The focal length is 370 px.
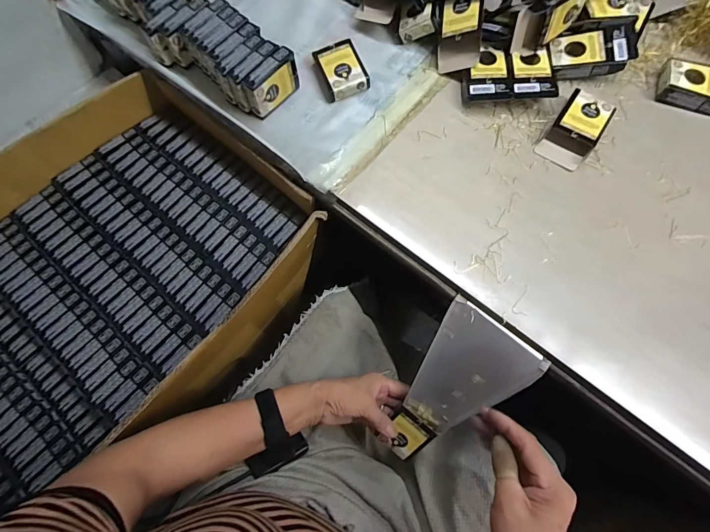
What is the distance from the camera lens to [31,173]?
1.720 ft

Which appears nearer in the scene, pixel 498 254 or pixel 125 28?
pixel 498 254

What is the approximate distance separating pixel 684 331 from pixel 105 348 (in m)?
0.675

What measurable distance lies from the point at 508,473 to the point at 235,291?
0.374 m

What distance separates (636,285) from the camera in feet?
1.352

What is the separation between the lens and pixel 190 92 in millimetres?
494

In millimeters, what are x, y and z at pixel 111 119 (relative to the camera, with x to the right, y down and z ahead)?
(-359, -216, 547)

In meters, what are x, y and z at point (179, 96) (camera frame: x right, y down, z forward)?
(-0.250, -0.242, 0.528)

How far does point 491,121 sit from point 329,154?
0.214 metres

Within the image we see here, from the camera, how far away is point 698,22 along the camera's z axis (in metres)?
0.494

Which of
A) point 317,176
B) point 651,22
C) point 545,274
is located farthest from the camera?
point 651,22

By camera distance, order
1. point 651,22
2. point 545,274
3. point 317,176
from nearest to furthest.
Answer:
point 545,274, point 317,176, point 651,22

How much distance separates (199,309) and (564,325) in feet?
1.449

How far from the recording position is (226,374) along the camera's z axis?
1.811ft

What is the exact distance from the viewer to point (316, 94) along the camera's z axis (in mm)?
493

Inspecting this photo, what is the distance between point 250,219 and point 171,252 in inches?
4.66

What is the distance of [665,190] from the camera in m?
0.443

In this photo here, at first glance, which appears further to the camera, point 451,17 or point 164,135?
point 164,135

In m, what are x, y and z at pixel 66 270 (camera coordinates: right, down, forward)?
(-0.396, 0.006, 0.509)

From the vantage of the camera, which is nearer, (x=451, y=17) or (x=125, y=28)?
(x=451, y=17)

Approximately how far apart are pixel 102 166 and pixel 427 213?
483 millimetres

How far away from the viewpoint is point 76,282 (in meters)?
0.504

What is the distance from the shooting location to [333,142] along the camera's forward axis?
0.475 metres
